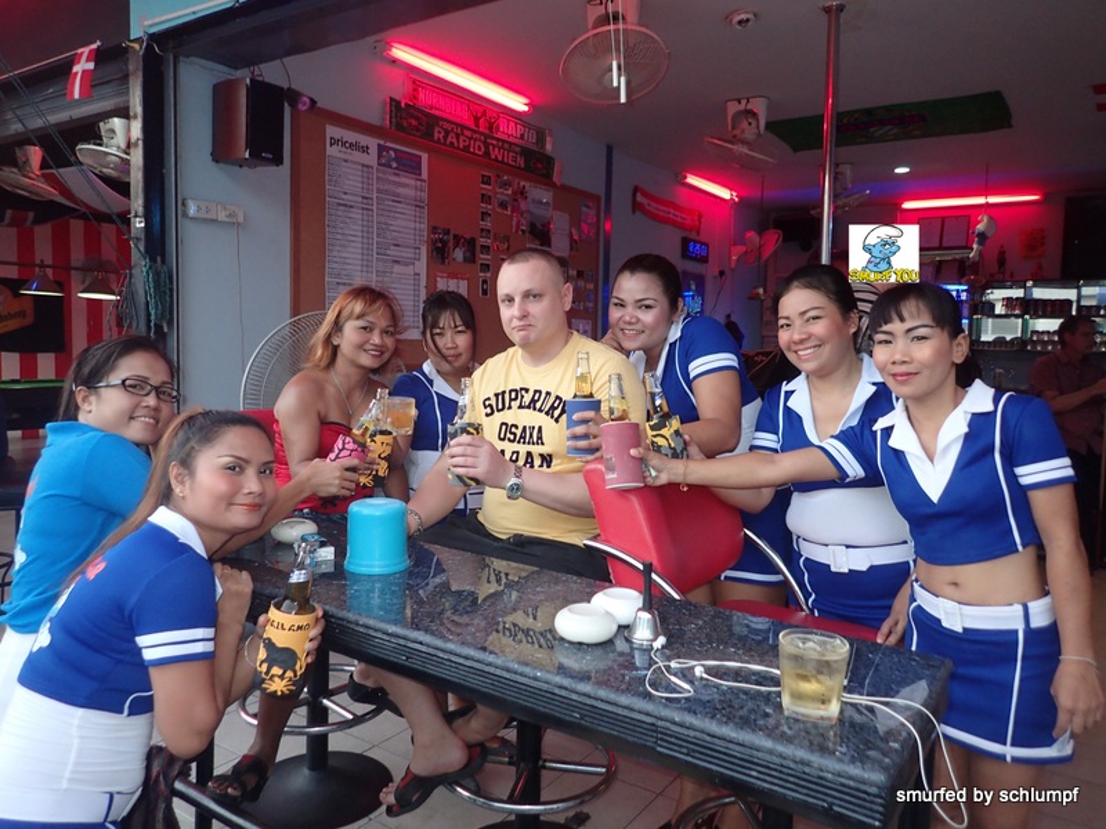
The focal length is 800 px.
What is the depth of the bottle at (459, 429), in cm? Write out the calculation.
Endpoints: (469, 377), (460, 485)
Real span ≈ 22.9 cm
Span in pixels = √((469 - 460)² + (485 - 377)²) = 108 px
Distance = focal length × real span / span in pixels = 800 × 22.9 / 108 = 169.6 cm
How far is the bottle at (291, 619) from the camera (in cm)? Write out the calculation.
Endpoints: (307, 541), (275, 697)
Real span ≈ 24.3 cm
Span in pixels = √((307 - 275)² + (697 - 541)²) = 159 px
Distance = focal length × real span / span in pixels = 800 × 24.3 / 159 = 122.3 cm
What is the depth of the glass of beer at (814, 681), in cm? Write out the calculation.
Endpoints: (814, 631), (814, 720)
Real span ≈ 10.6 cm
Span in pixels = 720 - 631 = 89 px
Distance = focal length × real span / span in pixels = 800 × 10.6 / 89 = 95.3 cm
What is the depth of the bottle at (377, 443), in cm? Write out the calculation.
Endpoints: (383, 388), (373, 486)
Real span ≈ 23.1 cm
Span in pixels = √((383 - 373)² + (486 - 388)²) = 99 px
Distance = focal length × real span / span in pixels = 800 × 23.1 / 99 = 186.7 cm
